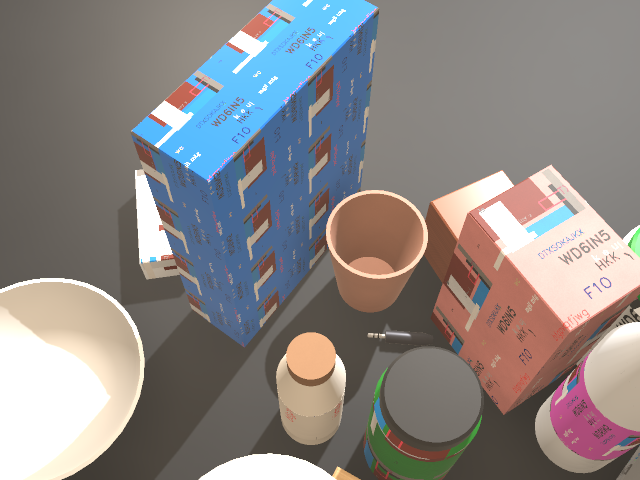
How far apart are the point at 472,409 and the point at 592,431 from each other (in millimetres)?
94

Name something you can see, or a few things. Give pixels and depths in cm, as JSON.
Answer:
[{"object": "box", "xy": [261, 155], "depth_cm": 41.6}, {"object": "bottle", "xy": [311, 389], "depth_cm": 45.8}]

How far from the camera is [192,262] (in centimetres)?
50.1

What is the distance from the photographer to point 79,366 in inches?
22.50

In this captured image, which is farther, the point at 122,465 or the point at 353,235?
the point at 353,235

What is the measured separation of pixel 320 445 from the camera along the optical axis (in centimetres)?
54.8

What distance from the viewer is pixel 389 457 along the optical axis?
467mm

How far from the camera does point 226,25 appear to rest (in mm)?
752

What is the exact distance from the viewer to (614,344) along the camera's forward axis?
427 mm

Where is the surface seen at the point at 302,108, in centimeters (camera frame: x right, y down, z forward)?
(-1.0, -7.5, 42.8)

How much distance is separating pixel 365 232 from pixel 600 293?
0.21 m

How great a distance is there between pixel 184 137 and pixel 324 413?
203 millimetres

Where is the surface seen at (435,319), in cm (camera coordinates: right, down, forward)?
(9.1, 6.3, 58.8)

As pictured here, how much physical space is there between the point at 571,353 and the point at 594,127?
280mm

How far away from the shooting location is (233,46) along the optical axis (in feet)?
1.39

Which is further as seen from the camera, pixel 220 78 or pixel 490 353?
pixel 490 353

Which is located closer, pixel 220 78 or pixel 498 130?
pixel 220 78

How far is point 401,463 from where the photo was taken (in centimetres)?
46.1
